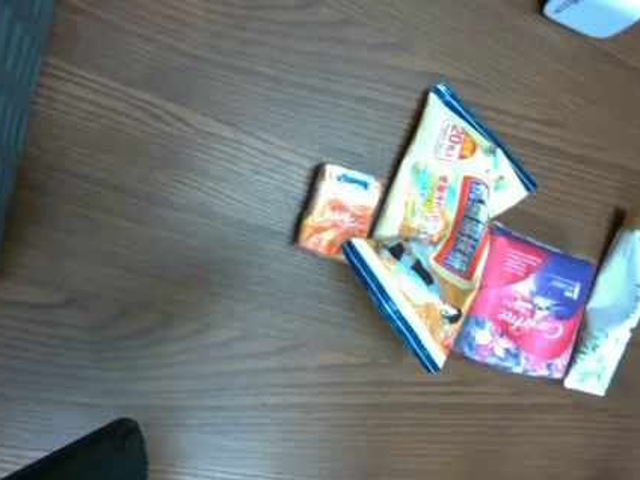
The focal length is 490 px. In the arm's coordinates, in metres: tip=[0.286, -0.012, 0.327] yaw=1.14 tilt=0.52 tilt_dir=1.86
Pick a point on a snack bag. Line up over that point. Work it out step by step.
Snack bag: at (462, 180)
Spot straight below the gripper: (227, 267)
Error right in the image ≈ 0.195 m
Error up in the image ≈ 0.075 m
Image right, in the arm's axes = (cos(yaw), sin(yaw)) = (cos(1.14), sin(1.14)) = (0.418, 0.909)
Image up, in the arm's axes = (-sin(yaw), cos(yaw)) = (-0.909, 0.418)
Move = error right · image right + error up · image up = 0.195 · (0.418, 0.909) + 0.075 · (-0.909, 0.418) = (0.013, 0.209) m
Goal = tip + move = (0.286, -0.012) + (0.013, 0.209) = (0.299, 0.197) m
Length of the move = √(0.013² + 0.209²) = 0.209 m
Lined up before moving (within 0.02 m)? 0.209 ≥ 0.02, so no
